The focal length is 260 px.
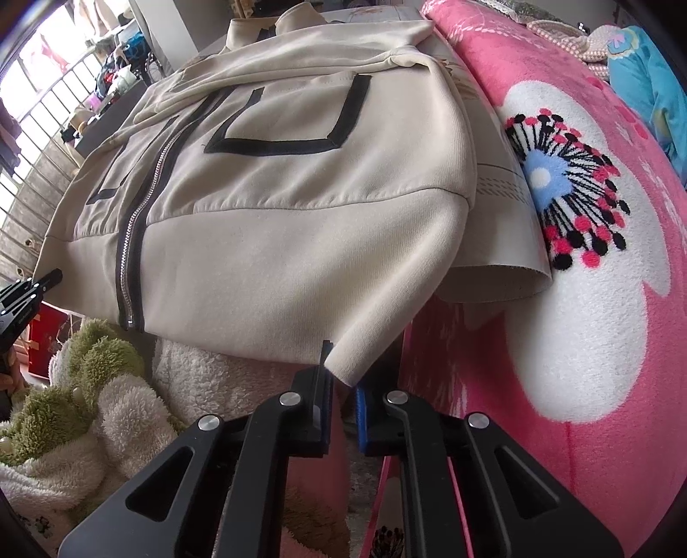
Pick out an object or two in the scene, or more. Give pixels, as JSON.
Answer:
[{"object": "pink flowered blanket", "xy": [580, 258]}]

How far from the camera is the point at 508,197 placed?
0.363 feet

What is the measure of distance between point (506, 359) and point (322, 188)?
0.144 metres

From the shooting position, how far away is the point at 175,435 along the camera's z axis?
111 millimetres

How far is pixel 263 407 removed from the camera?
7.2 cm

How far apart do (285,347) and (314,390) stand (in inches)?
1.92

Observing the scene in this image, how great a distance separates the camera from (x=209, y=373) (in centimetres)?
14.2

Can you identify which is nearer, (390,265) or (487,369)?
(390,265)

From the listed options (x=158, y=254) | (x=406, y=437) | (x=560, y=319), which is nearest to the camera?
(x=406, y=437)

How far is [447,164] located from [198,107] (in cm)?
29.7

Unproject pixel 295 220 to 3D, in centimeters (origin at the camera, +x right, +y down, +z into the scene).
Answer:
(-2.4, -3.4, 13.9)

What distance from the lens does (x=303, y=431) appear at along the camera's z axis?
6.8cm

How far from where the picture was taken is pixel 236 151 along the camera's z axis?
0.168 meters

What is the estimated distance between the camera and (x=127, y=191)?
0.183 m

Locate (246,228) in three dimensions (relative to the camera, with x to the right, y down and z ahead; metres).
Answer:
(-0.055, -0.033, 0.146)

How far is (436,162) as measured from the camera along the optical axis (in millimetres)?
112

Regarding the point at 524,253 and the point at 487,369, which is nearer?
the point at 524,253

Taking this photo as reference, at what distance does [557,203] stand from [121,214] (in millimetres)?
333
